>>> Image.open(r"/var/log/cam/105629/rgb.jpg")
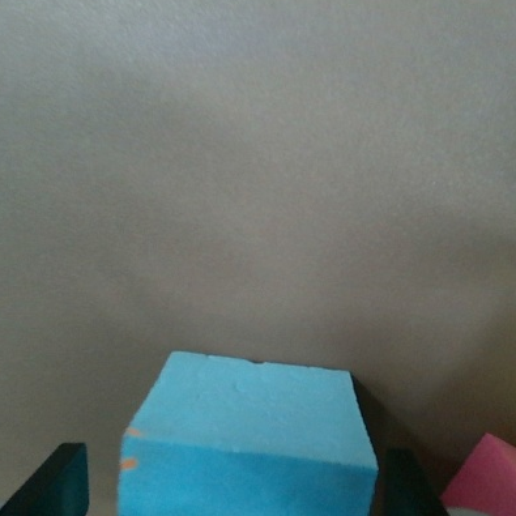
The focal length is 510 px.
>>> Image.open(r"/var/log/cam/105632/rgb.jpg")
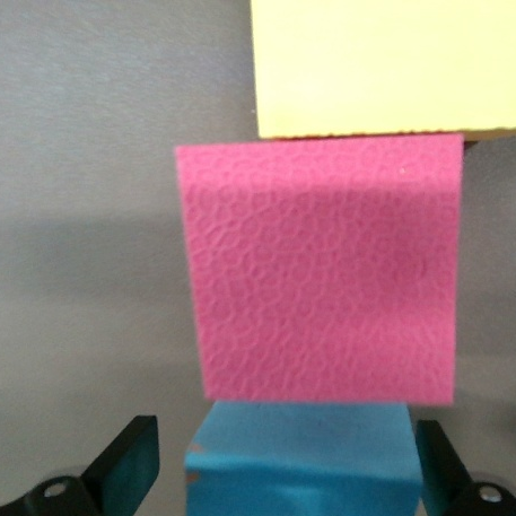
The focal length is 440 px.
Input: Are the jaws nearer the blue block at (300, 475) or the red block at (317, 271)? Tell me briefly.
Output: Closest is the blue block.
